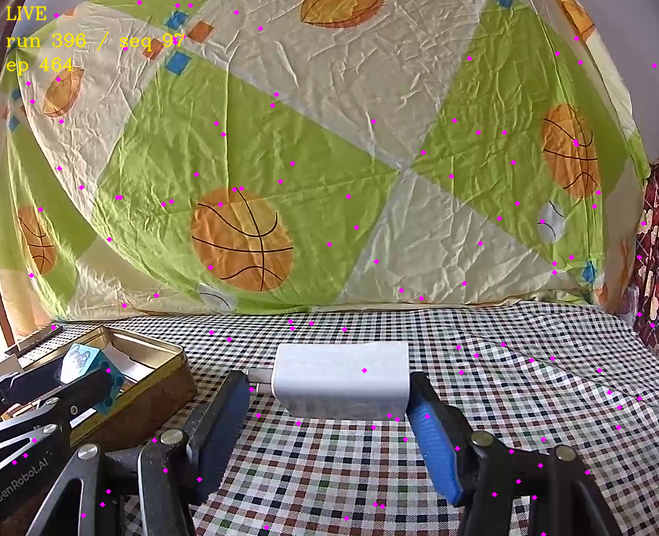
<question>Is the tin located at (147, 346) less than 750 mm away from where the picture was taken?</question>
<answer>Yep</answer>
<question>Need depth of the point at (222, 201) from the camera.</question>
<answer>417 mm.</answer>
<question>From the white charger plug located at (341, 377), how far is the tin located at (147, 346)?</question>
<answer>Roughly 313 mm in a straight line.</answer>
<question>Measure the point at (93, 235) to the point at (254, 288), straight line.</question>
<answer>Around 352 mm, point to point.</answer>
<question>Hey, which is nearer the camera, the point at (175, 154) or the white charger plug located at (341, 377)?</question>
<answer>The white charger plug located at (341, 377) sits closer.</answer>
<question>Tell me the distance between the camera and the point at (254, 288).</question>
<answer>Somewhere near 451 mm.</answer>
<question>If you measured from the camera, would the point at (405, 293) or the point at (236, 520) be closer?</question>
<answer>The point at (236, 520) is in front.</answer>
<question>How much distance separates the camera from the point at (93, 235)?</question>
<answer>457 mm, roughly.</answer>
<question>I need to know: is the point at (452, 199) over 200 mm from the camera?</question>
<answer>Yep</answer>
